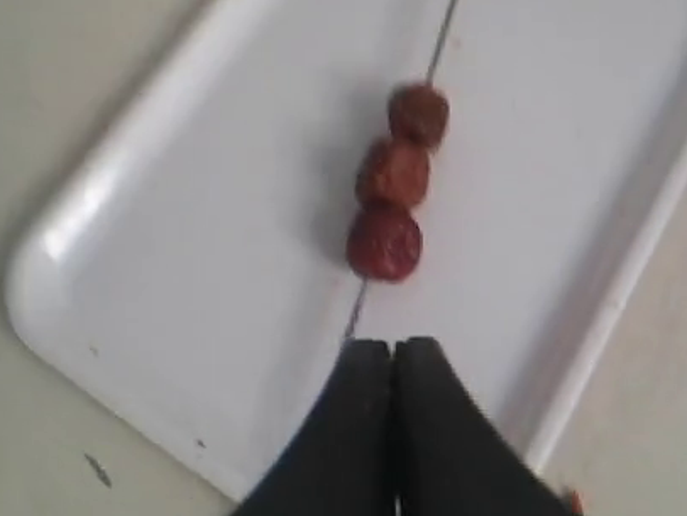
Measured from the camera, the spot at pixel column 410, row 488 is 3.7 in away.
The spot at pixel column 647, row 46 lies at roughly 12.5 in from the camera.
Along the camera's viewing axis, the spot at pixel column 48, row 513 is 11.4 in out.
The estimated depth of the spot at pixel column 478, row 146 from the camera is 12.3 in.
